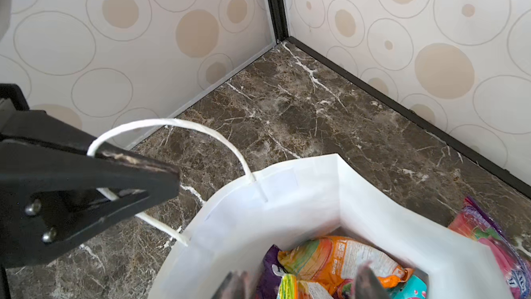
1. Answer true or false: in the wrist camera view, the gripper is to the left of the orange pouch at pixel (335, 258).
True.
2. Which direction in the picture, left or right, would the orange pouch at pixel (335, 258) travel if it were pushed directly away from the gripper?
Right.
